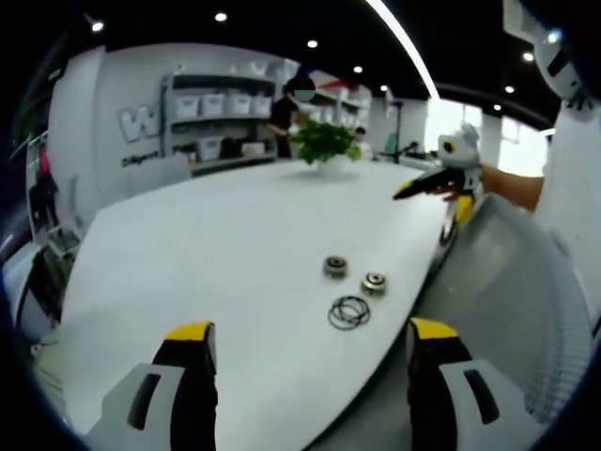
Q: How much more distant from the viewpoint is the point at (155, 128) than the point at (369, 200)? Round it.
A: 99 cm
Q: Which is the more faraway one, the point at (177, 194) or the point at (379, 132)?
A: the point at (379, 132)
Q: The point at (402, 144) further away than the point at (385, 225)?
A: yes
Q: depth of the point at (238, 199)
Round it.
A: 67 cm
